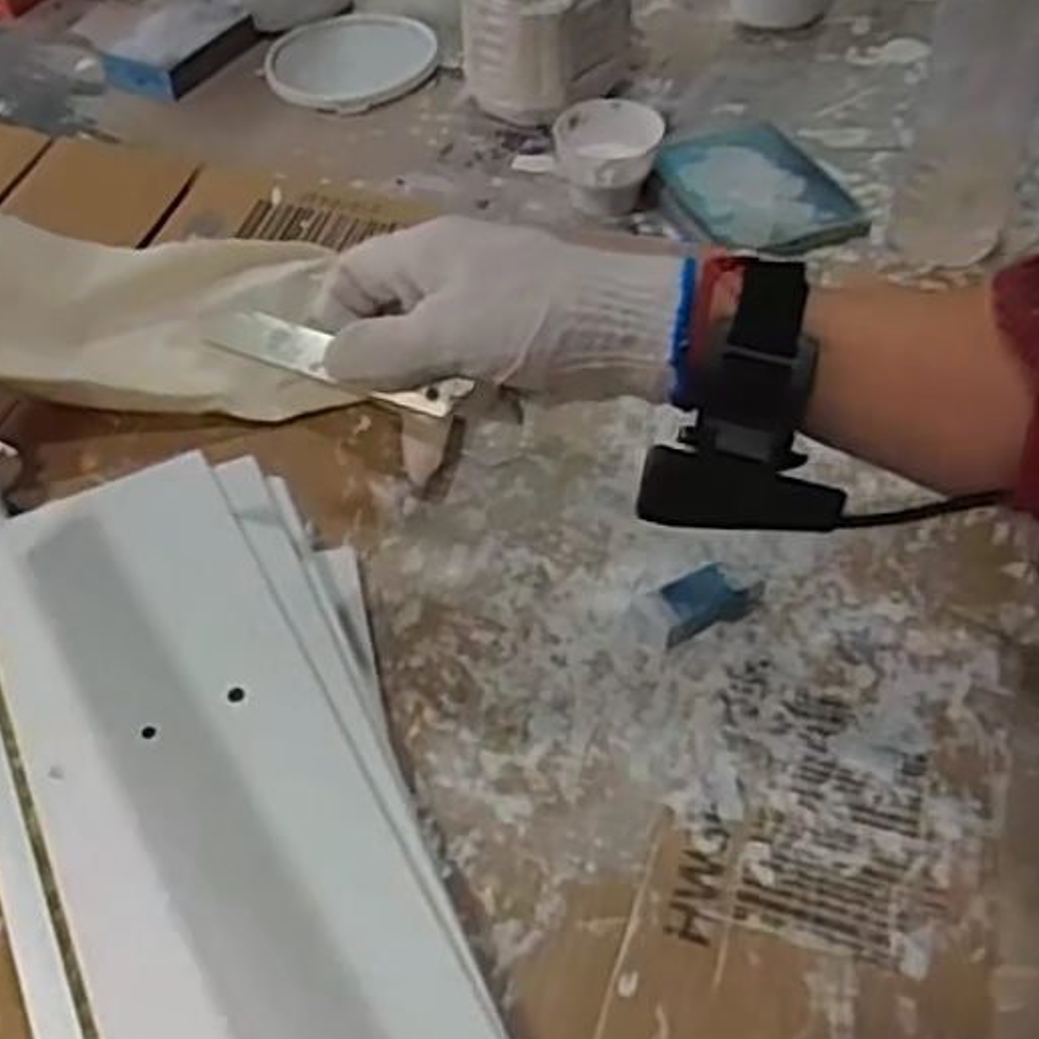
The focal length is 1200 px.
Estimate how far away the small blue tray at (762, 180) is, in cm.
74.0
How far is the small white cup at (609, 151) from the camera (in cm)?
73.0
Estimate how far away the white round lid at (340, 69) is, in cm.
89.6
